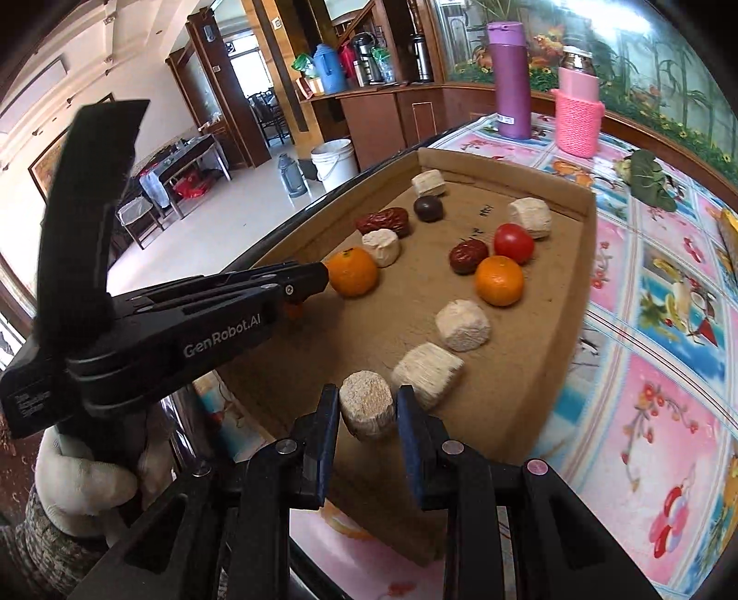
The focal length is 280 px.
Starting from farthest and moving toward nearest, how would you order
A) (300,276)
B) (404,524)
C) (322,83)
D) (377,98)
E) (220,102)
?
(220,102) → (322,83) → (377,98) → (300,276) → (404,524)

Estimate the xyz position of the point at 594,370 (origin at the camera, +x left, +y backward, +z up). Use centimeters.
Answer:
(-14.2, -13.0, -3.2)

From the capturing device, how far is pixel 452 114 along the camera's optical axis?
3.685 feet

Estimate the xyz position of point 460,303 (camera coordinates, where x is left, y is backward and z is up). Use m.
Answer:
(-0.052, -0.148, 0.008)

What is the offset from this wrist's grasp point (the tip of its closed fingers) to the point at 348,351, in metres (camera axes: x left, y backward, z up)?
(0.011, -0.049, 0.016)

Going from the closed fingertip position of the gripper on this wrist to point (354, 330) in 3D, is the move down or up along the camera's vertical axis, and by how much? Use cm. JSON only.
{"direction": "up", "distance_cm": 2.8}

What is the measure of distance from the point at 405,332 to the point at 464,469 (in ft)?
0.382

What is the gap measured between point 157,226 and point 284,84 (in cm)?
260.0

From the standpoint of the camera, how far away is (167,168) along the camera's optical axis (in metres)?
2.375

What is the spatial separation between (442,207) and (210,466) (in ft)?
0.820

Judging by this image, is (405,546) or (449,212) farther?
(449,212)

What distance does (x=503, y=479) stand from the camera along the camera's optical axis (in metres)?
0.064

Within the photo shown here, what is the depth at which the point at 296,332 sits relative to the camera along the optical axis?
0.198 metres

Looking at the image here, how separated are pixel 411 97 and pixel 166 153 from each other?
3.765 m

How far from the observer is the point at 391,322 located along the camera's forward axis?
18.4 cm

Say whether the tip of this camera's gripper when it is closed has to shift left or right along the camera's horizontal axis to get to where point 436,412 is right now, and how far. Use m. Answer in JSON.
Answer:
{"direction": "right", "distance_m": 0.037}

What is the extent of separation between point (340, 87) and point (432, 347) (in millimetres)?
1853

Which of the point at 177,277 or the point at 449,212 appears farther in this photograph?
the point at 177,277

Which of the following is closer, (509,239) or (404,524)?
(404,524)

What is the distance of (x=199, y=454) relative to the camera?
151 millimetres

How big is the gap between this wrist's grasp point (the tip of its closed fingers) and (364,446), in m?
0.033

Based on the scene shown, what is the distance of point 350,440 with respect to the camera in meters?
0.143

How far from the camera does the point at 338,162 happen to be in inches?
65.53

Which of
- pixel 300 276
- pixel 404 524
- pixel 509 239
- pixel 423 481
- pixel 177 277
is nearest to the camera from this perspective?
pixel 423 481

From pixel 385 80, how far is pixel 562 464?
1.825 meters

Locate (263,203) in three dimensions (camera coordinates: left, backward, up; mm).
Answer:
(887, -2225, 1008)

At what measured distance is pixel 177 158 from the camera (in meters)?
2.461
